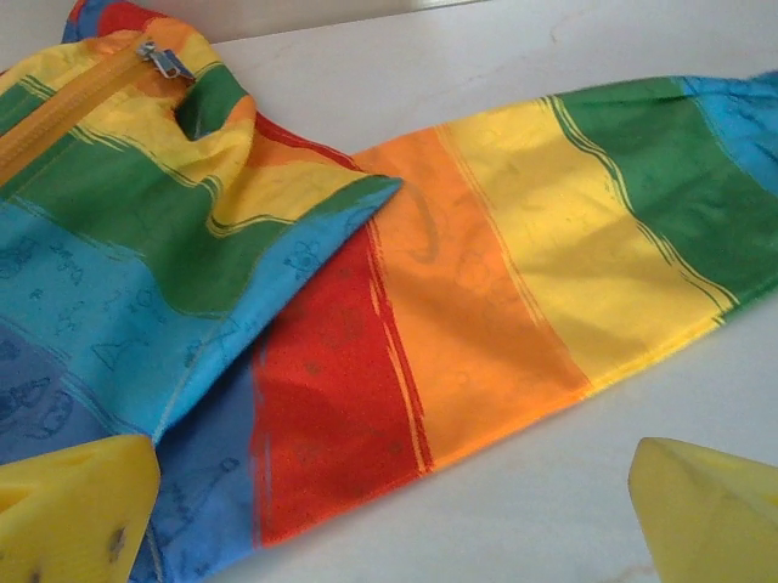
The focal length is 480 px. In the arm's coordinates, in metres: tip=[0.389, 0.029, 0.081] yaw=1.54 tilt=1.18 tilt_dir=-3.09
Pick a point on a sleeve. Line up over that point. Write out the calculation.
Sleeve: at (511, 292)
Going straight down, the gripper lands at: (434, 540)
Gap right in the picture ≈ 0.036 m
Gap up in the picture ≈ 0.088 m
Picture right, in the arm's axes = (cos(yaw), sin(yaw)) = (cos(1.54), sin(1.54)) = (0.031, 1.000)
Picture up, in the arm's axes = (-sin(yaw), cos(yaw)) = (-1.000, 0.031)
Move = gap right × picture right + gap up × picture up = 0.036 × (0.031, 1.000) + 0.088 × (-1.000, 0.031) = (-0.087, 0.039) m
New position = tip + move = (0.389, 0.029) + (-0.087, 0.039) = (0.302, 0.068) m
Length of the move = √((-0.087)² + 0.039²) = 0.095 m
Lined up before the move (within 0.02 m)? 0.095 ≥ 0.02, so no
